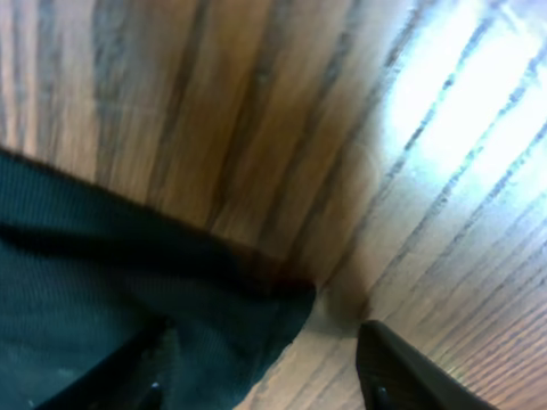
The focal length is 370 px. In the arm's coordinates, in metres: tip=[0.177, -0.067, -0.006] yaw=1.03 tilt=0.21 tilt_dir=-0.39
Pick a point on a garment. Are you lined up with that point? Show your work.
Garment: pixel (55, 275)
Where the gripper would land: (264, 334)
Offset right in the image: about -0.047 m
Offset up in the image: about 0.023 m
Image right, in the arm's axes = (cos(yaw), sin(yaw)) = (cos(1.03), sin(1.03)) = (0.515, 0.857)
Image up, in the arm's axes = (-sin(yaw), cos(yaw)) = (-0.857, 0.515)
Move = offset right * image right + offset up * image up = -0.047 * (0.515, 0.857) + 0.023 * (-0.857, 0.515) = (-0.044, -0.028) m
Target = tip + move = (0.177, -0.067) + (-0.044, -0.028) = (0.133, -0.095) m
Length of the move = sqrt((-0.044)^2 + (-0.028)^2) = 0.052 m
Lined up (within 0.02 m)? 0.052 >= 0.02, so no
